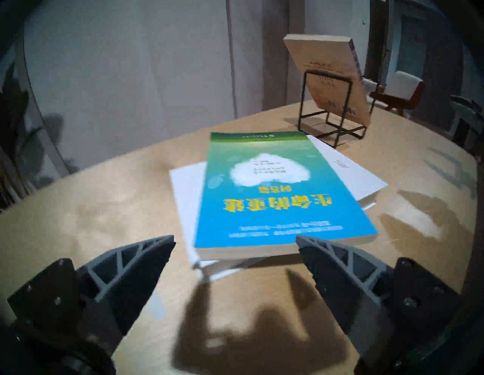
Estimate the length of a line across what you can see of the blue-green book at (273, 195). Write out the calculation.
Real span ≈ 16.8 cm
Edge pixels: (202, 196), (351, 194)
Span in pixels = √((351 − 202)² + (196 − 194)²) = 149 px
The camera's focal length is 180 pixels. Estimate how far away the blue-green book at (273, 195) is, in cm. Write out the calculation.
Depth = focal length × real span ÷ span in pixels = 180 × 16.8 ÷ 149 = 20.3 cm
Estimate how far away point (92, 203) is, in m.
0.293
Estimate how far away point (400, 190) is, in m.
0.276
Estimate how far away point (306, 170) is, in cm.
23.6
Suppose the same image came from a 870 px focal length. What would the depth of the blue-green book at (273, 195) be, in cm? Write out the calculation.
Depth = focal length × real span ÷ span in pixels = 870 × 16.8 ÷ 149 = 98.1 cm
